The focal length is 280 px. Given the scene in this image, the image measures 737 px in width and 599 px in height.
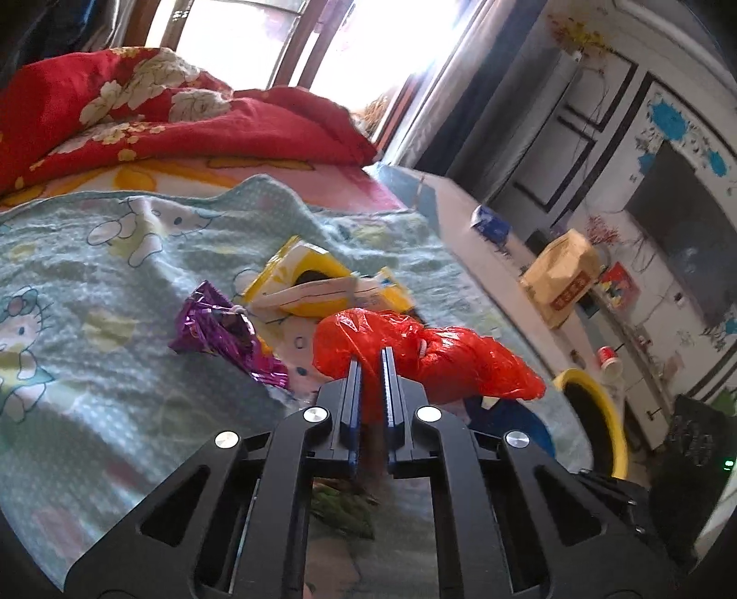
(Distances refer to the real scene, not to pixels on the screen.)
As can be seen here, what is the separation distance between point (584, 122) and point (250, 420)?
269.5 centimetres

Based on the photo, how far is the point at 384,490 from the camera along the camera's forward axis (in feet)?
0.434

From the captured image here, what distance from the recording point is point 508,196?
214.8cm

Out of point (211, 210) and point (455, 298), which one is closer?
point (211, 210)

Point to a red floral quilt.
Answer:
[152, 111]

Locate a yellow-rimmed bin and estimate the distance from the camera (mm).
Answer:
(594,415), 425 mm

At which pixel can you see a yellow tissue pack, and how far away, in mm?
(313, 277), 200 mm

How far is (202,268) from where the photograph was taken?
7.12 inches

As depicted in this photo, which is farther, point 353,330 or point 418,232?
point 418,232

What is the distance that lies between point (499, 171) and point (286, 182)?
2092mm

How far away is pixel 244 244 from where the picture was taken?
211mm

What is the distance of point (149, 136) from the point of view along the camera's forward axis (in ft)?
0.741

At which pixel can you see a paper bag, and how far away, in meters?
(562, 277), 0.659 meters

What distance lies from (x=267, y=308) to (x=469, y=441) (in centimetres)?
15.3

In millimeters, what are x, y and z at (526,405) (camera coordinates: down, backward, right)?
(108, -230, 153)

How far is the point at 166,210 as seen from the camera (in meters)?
0.192

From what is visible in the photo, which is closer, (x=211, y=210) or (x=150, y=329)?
(x=150, y=329)

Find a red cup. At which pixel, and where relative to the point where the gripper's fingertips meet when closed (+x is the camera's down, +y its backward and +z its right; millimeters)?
(608, 362), offset (192, -539, 796)

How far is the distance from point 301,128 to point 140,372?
0.408 meters

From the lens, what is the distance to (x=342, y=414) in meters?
0.081

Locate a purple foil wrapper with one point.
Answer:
[221,327]

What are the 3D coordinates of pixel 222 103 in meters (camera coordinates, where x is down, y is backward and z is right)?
(-0.298, -0.327, -0.230)

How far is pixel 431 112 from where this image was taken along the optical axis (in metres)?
1.465
